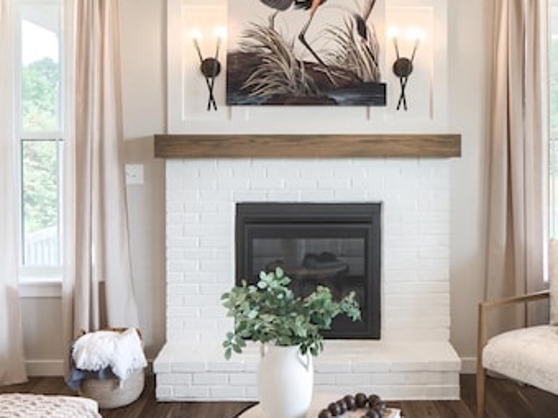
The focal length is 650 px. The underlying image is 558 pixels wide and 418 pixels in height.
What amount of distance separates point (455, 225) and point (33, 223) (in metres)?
2.55

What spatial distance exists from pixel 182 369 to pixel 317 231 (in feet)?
3.51

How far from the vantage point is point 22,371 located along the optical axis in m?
3.86

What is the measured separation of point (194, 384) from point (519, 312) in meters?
1.91

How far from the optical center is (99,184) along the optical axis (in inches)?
148

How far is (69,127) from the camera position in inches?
149

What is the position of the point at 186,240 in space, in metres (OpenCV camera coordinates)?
(-0.52, 0.18, 3.74)

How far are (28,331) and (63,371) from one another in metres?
0.31

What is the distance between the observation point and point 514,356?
9.51ft

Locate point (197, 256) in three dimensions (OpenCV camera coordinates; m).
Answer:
(-0.46, 0.28, 3.74)

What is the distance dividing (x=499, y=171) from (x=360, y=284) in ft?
3.41

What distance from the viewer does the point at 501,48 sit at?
145 inches

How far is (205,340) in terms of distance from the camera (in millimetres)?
3718

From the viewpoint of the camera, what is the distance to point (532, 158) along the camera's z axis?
3.65 metres

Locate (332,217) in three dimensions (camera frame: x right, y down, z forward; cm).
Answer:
(31, 5, 370)

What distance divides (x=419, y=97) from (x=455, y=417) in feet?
5.84

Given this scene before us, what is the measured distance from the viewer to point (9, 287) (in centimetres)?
384

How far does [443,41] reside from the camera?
3688 millimetres
